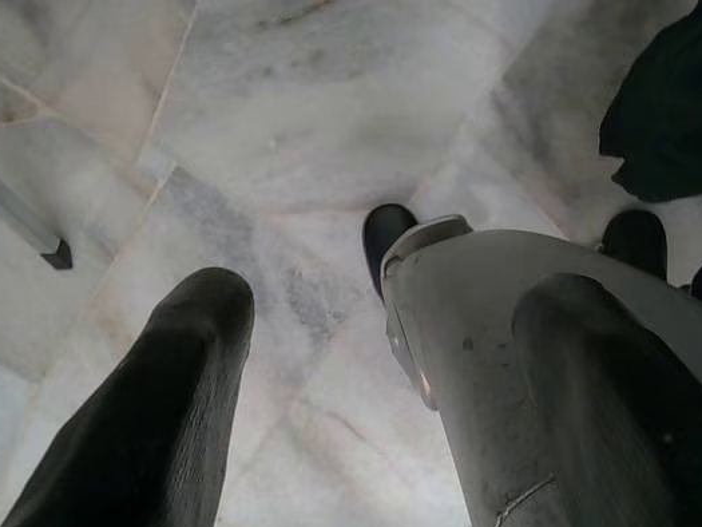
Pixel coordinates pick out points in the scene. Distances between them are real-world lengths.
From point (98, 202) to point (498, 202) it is 442 millimetres.
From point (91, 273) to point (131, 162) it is 136 millimetres.
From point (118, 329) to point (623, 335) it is 620 millimetres.
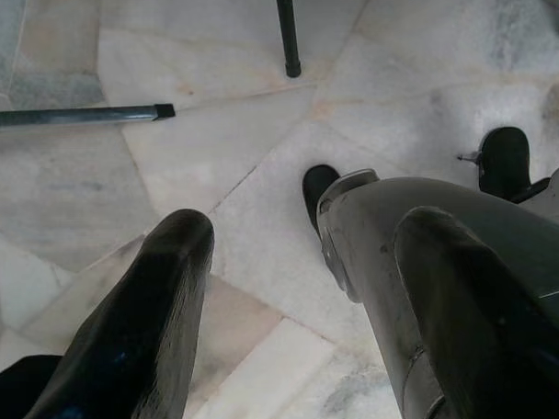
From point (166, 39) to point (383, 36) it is 335 millimetres.
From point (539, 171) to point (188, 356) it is 655 millimetres.
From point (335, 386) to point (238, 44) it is 592 millimetres.
